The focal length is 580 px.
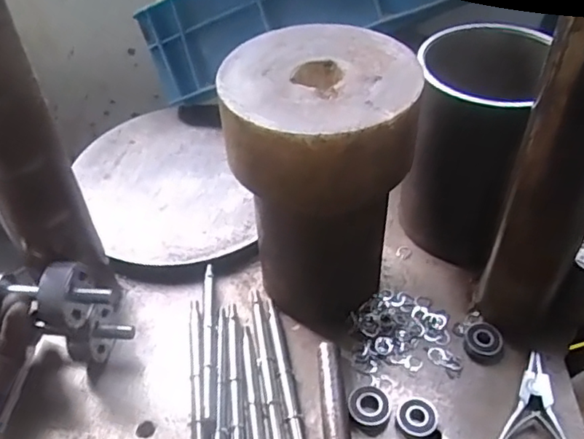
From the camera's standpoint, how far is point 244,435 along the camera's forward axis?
44.3 cm

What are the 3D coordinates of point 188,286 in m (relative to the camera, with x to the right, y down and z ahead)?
(-0.099, 0.064, 0.554)

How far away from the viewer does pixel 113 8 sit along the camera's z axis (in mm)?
965

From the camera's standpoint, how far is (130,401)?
1.584 feet

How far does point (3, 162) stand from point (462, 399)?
392mm

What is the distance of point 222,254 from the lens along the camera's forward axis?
56.3cm

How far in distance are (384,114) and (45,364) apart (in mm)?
362

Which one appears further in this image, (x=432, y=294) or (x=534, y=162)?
(x=432, y=294)

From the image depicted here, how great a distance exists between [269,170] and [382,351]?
0.201 m

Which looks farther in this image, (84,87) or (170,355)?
(84,87)

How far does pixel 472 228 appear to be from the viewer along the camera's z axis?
0.550m

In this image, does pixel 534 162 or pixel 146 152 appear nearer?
pixel 534 162

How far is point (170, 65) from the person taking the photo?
697 millimetres

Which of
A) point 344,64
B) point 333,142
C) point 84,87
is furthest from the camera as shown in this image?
point 84,87

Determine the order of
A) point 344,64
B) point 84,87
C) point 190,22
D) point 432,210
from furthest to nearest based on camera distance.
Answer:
point 84,87 > point 190,22 > point 432,210 > point 344,64

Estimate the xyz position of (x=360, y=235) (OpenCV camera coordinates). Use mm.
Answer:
(55, 13, 472)

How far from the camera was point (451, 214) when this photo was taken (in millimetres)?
556

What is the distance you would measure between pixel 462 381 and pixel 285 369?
0.482 ft

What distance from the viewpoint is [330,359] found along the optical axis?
18.85 inches

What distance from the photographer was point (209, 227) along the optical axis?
0.587m

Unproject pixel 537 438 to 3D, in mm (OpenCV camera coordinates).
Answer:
(187, 167, 444)

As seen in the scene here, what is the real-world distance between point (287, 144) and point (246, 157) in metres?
0.045

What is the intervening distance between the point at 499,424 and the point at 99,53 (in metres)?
0.867
